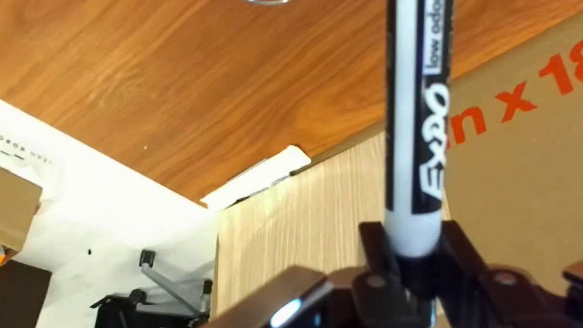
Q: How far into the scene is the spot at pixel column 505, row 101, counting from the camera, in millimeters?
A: I'd say 340 mm.
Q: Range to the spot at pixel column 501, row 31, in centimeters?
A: Around 33.3 cm.
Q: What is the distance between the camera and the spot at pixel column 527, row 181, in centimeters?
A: Estimated at 31.0 cm.
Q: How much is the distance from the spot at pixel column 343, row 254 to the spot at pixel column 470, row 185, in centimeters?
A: I'd say 11.0 cm.
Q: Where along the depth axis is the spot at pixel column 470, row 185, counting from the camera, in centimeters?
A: Looks like 33.6 cm.
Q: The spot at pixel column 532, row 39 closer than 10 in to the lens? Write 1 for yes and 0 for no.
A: 0
